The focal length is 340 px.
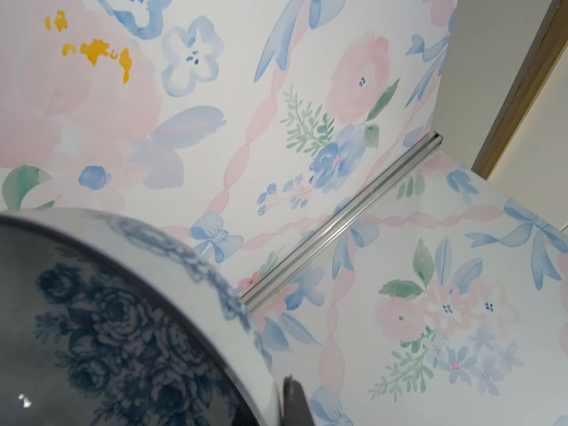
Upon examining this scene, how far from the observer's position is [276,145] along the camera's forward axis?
512 mm

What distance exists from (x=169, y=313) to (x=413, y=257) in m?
0.761

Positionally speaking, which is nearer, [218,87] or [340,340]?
[218,87]

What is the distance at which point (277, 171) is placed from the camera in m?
0.558

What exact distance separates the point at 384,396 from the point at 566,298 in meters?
0.389

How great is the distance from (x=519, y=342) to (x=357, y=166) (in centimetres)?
43.1

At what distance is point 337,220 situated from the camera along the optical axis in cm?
80.5

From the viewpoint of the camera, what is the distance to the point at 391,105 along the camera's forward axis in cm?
66.1

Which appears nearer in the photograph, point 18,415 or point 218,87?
point 18,415

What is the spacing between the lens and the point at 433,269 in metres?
0.738

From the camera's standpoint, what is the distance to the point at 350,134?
0.631 m

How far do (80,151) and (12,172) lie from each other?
5.5cm

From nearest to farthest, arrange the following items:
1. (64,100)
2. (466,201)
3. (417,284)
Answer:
(64,100), (417,284), (466,201)

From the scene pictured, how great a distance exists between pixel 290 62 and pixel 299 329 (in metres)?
0.518

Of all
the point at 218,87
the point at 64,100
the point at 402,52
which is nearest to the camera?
the point at 64,100

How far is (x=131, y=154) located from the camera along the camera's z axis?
357mm

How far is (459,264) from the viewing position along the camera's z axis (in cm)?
73.3

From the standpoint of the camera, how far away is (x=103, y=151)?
13.10 inches

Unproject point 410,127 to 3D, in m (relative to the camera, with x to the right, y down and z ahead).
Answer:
(0.286, -0.182, 0.777)

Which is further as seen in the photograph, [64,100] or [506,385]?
[506,385]

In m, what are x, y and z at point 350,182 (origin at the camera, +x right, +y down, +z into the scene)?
(0.147, -0.064, 0.760)

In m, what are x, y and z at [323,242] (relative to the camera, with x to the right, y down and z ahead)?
(0.092, 0.064, 0.799)

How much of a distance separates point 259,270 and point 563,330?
0.583m
